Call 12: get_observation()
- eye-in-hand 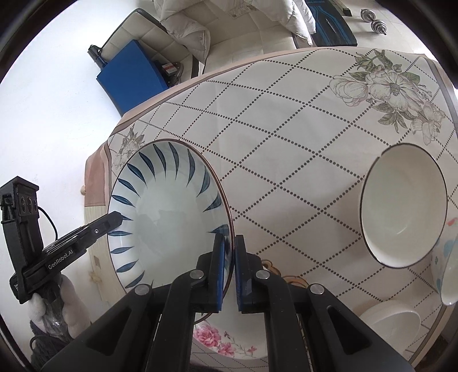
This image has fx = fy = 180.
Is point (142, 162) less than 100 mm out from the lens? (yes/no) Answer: no
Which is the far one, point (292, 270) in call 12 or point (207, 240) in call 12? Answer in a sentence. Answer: Point (292, 270) in call 12 is the more distant one.
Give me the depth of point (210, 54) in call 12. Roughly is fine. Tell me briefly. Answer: Depth: 620 mm.
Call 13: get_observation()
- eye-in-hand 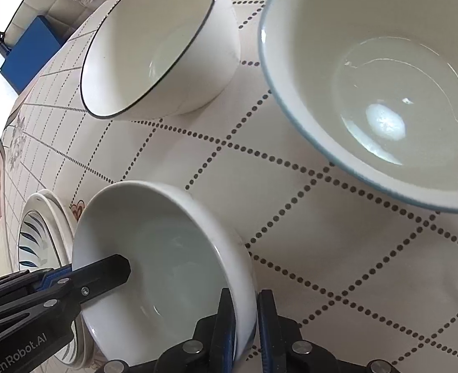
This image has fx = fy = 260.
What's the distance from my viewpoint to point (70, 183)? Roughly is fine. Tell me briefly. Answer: Looks like 260 mm.
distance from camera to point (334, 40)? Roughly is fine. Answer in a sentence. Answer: I'd estimate 123 mm.
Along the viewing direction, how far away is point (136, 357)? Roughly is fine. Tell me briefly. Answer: Close to 128 mm.
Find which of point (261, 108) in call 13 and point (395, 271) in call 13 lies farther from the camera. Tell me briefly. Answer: Looks like point (261, 108) in call 13.
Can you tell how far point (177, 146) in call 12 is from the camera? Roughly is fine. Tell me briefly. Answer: About 139 mm from the camera.
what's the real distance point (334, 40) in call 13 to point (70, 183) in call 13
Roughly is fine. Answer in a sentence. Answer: They're about 288 mm apart.
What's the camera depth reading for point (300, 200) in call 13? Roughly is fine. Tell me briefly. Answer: About 138 mm from the camera.
